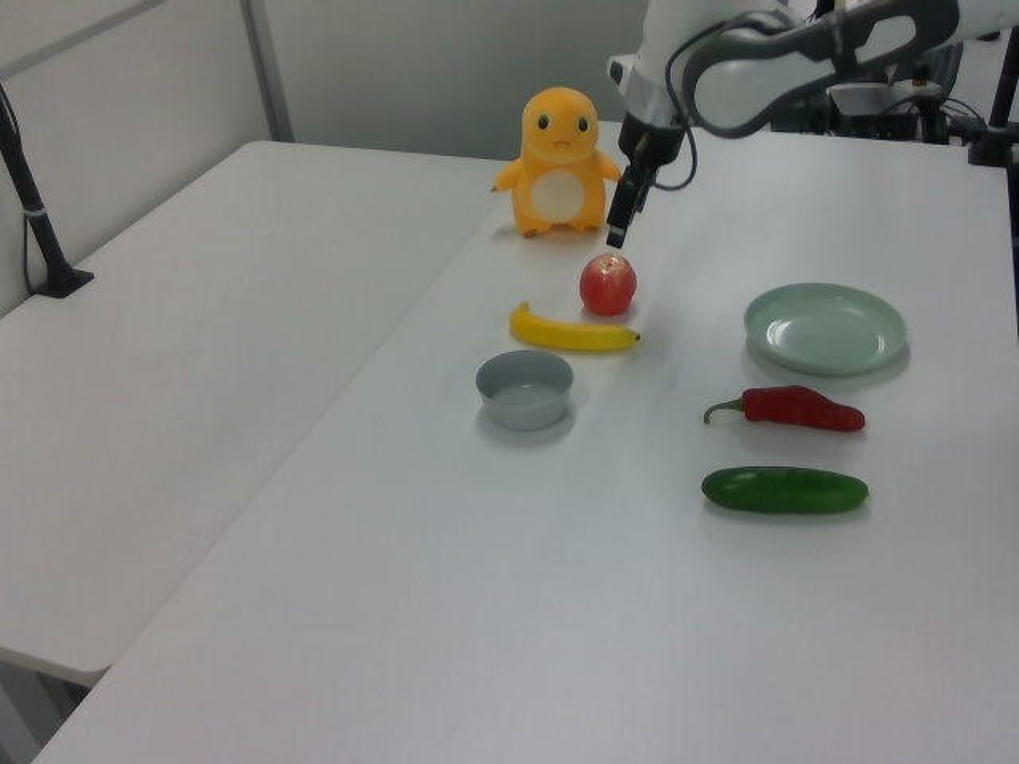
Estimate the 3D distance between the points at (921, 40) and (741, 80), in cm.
16.2
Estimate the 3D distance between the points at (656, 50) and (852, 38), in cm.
22.7
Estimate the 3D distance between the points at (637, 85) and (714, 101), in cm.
15.3
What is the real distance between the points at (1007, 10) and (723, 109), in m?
0.258
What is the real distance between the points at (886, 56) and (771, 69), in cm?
10.3
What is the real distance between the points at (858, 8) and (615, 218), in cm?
36.9
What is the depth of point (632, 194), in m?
1.143
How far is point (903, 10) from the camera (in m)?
0.870
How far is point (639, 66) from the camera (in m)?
1.083
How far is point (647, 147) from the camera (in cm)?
113.3
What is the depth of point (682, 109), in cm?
109.1
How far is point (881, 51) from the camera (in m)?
0.893
